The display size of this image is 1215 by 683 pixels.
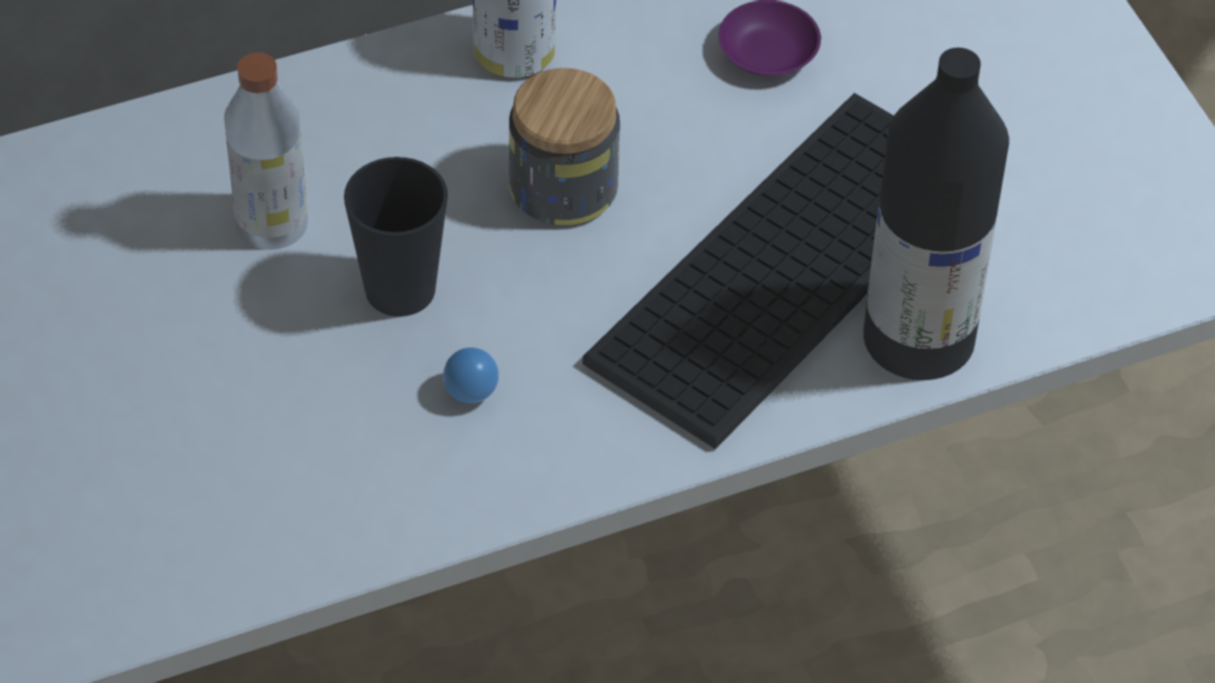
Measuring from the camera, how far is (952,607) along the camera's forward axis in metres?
3.161

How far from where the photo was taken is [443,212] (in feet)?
8.207

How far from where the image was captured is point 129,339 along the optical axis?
2.560m

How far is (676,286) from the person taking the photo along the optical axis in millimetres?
2581

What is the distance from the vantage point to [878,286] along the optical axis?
2.498m

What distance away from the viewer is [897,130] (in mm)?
2383

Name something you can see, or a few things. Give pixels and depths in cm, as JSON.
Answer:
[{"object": "bowl", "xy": [769, 37], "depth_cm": 276.7}, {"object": "cup", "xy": [397, 231], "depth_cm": 258.5}]

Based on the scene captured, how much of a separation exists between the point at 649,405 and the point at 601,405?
37 millimetres

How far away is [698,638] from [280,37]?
2.280 ft

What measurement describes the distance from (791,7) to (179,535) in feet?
2.335

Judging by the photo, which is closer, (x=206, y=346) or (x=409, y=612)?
(x=206, y=346)

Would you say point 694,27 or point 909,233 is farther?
point 694,27

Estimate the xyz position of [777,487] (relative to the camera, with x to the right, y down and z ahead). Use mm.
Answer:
(168, 143, 3246)

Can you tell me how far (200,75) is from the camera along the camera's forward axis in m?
2.960

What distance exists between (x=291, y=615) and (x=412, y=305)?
0.291 meters

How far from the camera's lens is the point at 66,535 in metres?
2.444

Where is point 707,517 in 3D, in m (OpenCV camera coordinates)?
(0.098, 0.172, 3.222)

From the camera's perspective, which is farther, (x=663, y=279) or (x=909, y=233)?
(x=663, y=279)
